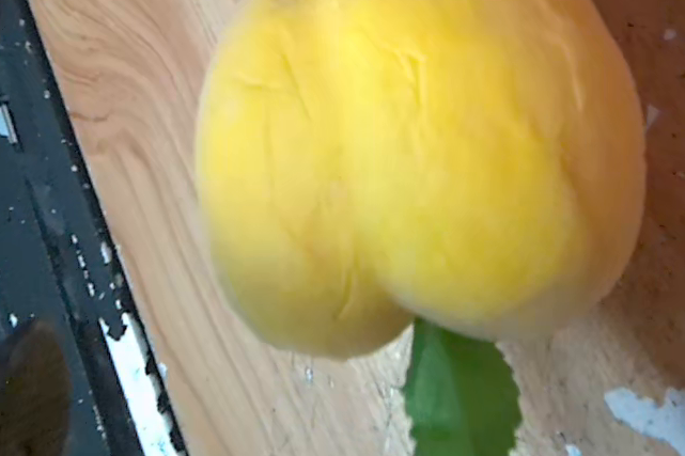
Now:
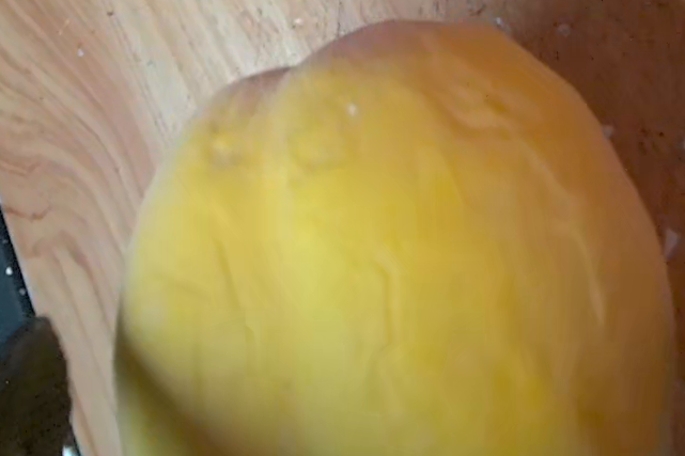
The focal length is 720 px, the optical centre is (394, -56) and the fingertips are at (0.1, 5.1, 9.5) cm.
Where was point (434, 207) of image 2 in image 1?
[453, 16]
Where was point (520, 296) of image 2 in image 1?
[518, 78]
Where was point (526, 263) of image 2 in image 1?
[523, 55]
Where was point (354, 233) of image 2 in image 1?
[391, 35]
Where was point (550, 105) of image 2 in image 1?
out of view
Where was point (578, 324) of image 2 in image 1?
[562, 104]
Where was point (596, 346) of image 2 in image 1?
[576, 123]
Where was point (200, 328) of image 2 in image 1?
[269, 115]
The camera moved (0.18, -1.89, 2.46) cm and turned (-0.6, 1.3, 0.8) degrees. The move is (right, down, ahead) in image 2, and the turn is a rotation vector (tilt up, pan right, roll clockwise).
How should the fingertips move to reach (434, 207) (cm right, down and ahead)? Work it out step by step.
Same point in image 1: (453, 16)
Lens distortion: small
With the camera's turn undone = (453, 16) rotated by (0.6, -1.3, -0.8) degrees = (437, 8)
Parallax in y = 8 - 207 = -199 px
Pixels from centre = 8 - (-56) = 64 px
Depth = (focal length * move down - pixels from centre * move ahead) / parallax = (720 * (-1.89) - 64 * 2.46) / (-199) = (-1360.8 - 157.44) / (-199) = -1518.24 / (-199) = 7.6 cm
Right of the camera: about 0.4 cm
Down from the camera: about 2.6 cm
From the fingertips = (right, down, depth) - fingertips = (0.4, 2.6, 7.6) - (0.1, 5.1, 9.5) = (0.3, -2.5, -1.9) cm
Would the fingertips close on that exact spot? no
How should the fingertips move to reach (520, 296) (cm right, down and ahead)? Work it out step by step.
Same point in image 1: (518, 78)
Lens distortion: small
With the camera's turn undone = (518, 78) rotated by (0.6, -1.3, -0.8) degrees = (503, 68)
Parallax in y = 68 - 296 = -228 px
Pixels from centre = 68 - (-56) = 124 px
Depth = (focal length * move down - pixels from centre * move ahead) / parallax = (720 * (-1.89) - 124 * 2.46) / (-228) = (-1360.8 - 305.04) / (-228) = -1665.84 / (-228) = 7.3 cm
Right of the camera: about 1.3 cm
Down from the camera: about 3.3 cm
From the fingertips = (right, down, depth) - fingertips = (1.3, 3.3, 7.3) - (0.1, 5.1, 9.5) = (1.2, -1.8, -2.2) cm
Would the fingertips close on that exact spot? no
